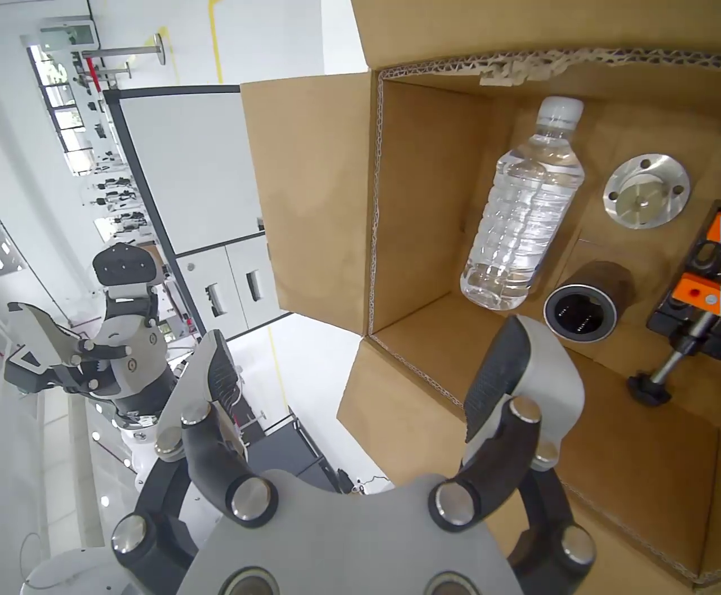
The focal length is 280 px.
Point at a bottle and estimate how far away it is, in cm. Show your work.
Location: (537, 180)
Opposite edges: (493, 185), (562, 219)
Size in the image = √((562 - 493)² + (219 - 185)²) = 77 px
Physical size ≈ 6.6 cm
Depth = focal length · physical size / size in the image = 280 · 6.6 / 77 = 24.0 cm
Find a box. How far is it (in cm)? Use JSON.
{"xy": [374, 170], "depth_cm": 22.1}
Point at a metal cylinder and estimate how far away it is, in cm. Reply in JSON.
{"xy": [584, 309], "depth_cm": 22.1}
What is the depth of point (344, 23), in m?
0.357
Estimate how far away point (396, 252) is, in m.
0.279
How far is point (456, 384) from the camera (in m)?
0.250
